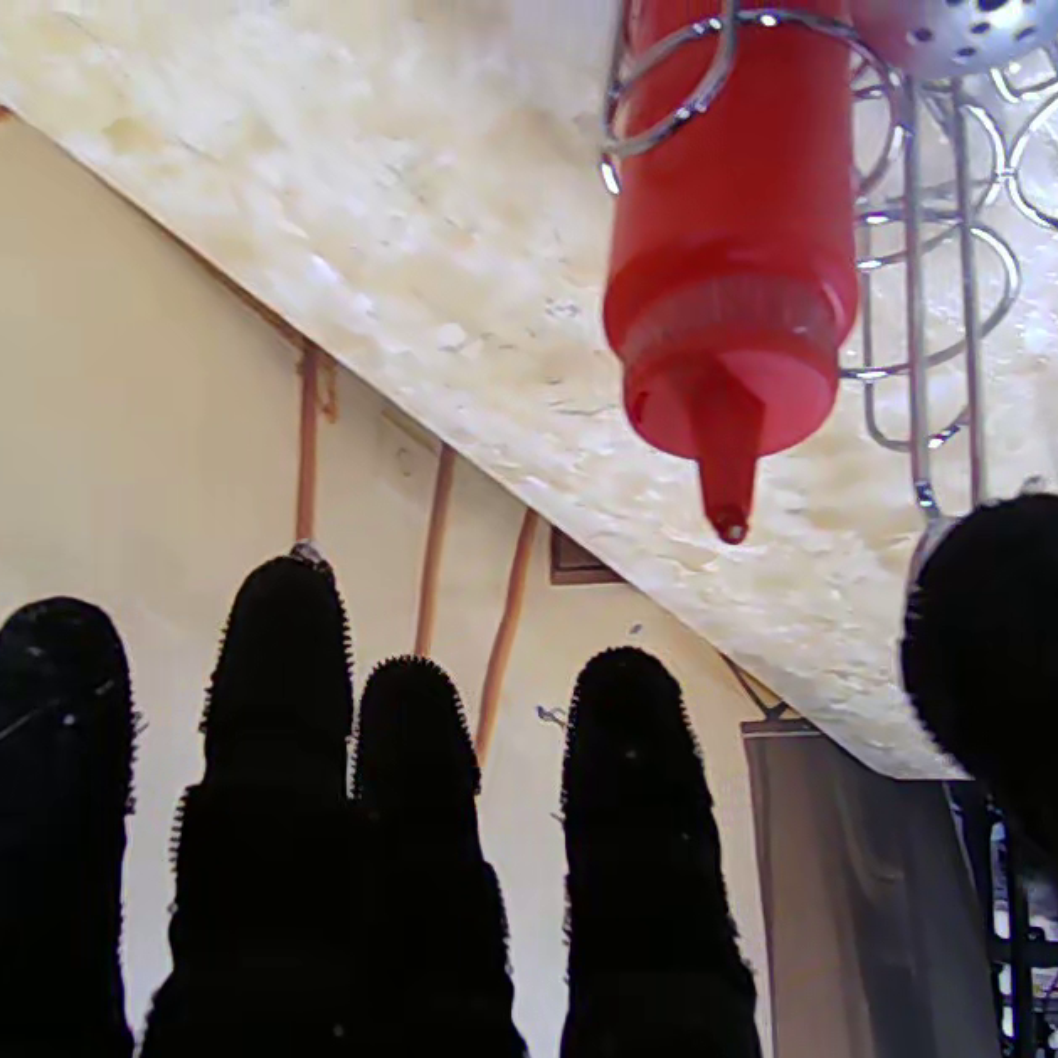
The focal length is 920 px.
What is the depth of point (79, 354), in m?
0.32
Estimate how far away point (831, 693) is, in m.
0.72
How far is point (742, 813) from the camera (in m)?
0.63
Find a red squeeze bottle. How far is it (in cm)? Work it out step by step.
Location: (732, 241)
Endpoints: (609, 267), (857, 295)
Apparent size = √((857 - 609)² + (295 - 267)²) = 250 px
Physical size ≈ 4.4 cm
Distance from the camera = focal length × physical size / apparent size = 920 × 4.4 / 250 = 16.2 cm
